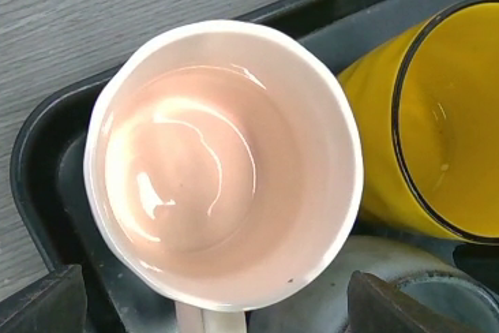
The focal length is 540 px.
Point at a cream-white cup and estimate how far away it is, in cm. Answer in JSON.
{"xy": [291, 232], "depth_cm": 18.9}
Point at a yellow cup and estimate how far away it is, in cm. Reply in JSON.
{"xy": [472, 105], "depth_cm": 24.5}
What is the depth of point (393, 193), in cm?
18.8
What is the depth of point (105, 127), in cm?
15.6
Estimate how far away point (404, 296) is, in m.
0.119
